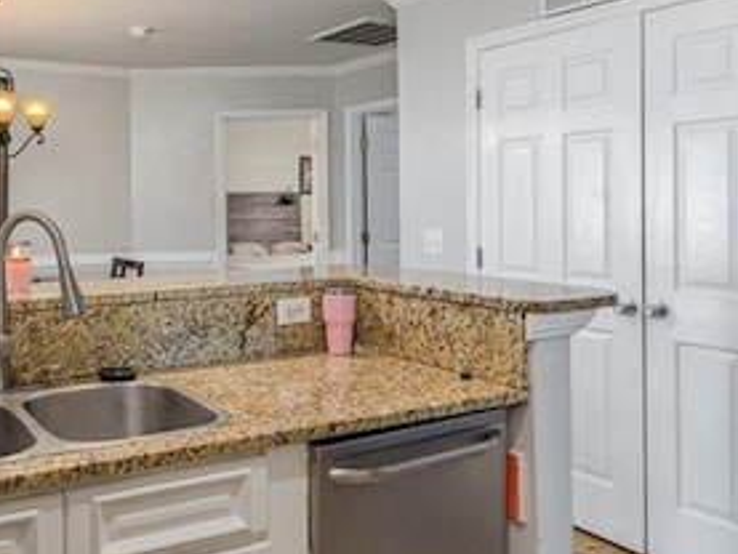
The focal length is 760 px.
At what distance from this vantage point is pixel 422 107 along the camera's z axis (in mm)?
3916

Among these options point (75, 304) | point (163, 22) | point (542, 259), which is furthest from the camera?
point (163, 22)

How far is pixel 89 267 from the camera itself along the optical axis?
217 inches

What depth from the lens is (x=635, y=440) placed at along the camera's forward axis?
3206mm

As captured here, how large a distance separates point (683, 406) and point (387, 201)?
330 centimetres

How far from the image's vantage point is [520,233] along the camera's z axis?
11.5 ft

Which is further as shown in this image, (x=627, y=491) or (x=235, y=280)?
(x=627, y=491)

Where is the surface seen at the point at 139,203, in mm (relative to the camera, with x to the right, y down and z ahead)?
(-1779, -565, 5685)

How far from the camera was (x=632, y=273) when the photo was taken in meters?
3.15

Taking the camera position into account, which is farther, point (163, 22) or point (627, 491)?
point (163, 22)

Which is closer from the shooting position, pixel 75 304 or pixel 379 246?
pixel 75 304

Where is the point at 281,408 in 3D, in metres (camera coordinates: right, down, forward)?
(-0.20, 0.29, 1.71)

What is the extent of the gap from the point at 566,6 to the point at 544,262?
1037 mm

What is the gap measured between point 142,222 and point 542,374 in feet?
14.2

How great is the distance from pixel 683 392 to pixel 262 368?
166 cm

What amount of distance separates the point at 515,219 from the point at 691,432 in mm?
1031

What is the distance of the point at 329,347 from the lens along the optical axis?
7.58 feet

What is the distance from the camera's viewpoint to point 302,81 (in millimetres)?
5921

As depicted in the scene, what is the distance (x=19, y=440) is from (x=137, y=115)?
14.8 ft

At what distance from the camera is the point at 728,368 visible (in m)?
2.94

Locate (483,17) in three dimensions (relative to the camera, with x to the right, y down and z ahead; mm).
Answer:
(486, -1178, 3573)

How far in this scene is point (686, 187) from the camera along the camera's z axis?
2.98 meters

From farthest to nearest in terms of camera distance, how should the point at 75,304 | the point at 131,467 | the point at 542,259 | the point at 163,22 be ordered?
the point at 163,22 → the point at 542,259 → the point at 75,304 → the point at 131,467
